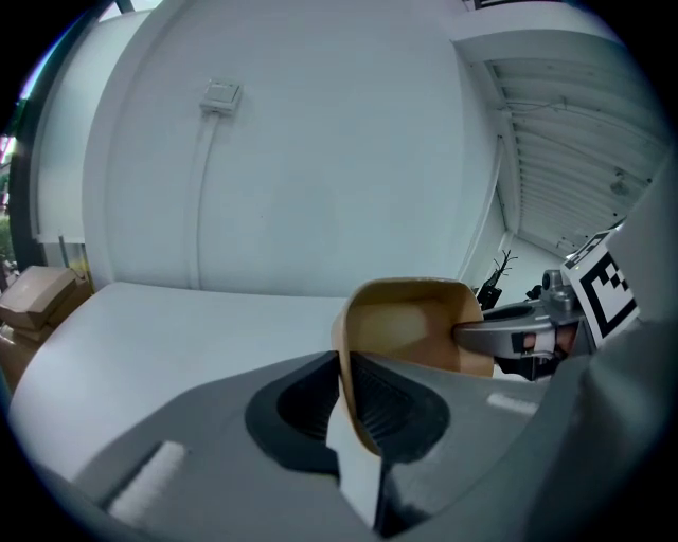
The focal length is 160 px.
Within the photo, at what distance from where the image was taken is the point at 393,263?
28.04 inches

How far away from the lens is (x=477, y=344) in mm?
133

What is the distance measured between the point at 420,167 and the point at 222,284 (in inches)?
32.80

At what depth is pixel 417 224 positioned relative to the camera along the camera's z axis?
69.7 cm

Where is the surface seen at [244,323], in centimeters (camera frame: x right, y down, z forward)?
(-21.7, 11.3, 31.6)

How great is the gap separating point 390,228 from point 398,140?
337 mm

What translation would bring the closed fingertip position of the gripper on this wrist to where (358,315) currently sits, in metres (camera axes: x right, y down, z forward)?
(0.008, -0.015, 0.030)

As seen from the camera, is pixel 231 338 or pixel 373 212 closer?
pixel 231 338

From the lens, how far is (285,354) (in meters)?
0.29

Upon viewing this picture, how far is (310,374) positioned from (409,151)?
2.395 feet

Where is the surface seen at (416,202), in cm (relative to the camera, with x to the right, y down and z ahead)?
(33.3, -31.0, 63.1)

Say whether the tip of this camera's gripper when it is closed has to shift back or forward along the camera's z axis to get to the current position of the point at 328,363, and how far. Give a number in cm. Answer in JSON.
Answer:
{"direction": "back", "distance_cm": 2.2}

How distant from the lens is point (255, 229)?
0.38 m

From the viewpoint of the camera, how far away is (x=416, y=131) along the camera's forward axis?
47.4 centimetres

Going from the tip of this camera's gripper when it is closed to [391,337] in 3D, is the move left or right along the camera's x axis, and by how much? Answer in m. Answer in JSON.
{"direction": "right", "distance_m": 0.040}

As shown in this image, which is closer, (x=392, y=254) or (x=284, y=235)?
(x=284, y=235)

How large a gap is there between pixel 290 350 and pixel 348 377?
0.822ft

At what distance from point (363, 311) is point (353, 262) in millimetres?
447

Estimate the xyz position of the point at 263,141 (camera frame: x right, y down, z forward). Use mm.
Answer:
(-186, -315, 294)

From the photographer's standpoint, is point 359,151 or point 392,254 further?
point 392,254

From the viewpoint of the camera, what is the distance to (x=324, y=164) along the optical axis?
1.283ft

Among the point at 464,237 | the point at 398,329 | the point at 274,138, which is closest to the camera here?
the point at 398,329

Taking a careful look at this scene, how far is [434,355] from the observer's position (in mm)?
146

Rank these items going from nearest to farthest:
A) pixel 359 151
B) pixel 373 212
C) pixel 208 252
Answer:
1. pixel 208 252
2. pixel 359 151
3. pixel 373 212

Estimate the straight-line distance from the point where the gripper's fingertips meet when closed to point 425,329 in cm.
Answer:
9.1

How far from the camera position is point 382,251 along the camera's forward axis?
64.4 cm

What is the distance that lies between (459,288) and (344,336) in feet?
0.44
